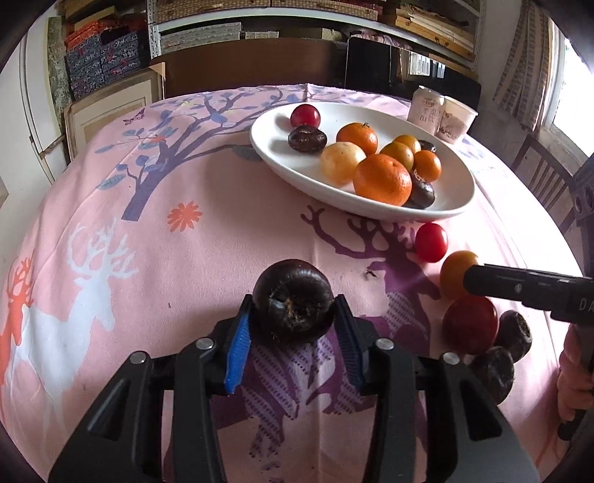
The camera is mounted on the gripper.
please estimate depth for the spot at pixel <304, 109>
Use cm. Roughly 24.5cm
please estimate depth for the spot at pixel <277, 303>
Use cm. Roughly 10.3cm
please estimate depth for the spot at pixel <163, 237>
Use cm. Roughly 15.8cm
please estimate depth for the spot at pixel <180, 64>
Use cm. Roughly 70.7cm
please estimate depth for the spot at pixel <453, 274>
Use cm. Roughly 12.4cm
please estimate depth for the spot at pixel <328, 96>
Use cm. Roughly 41.0cm
